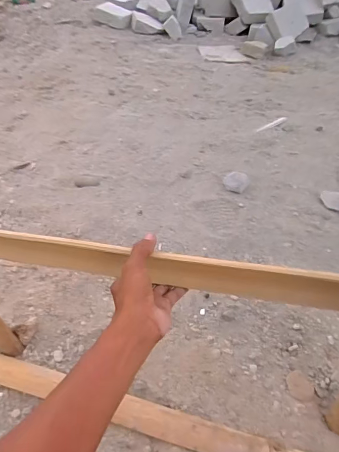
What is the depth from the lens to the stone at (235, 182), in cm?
101.7
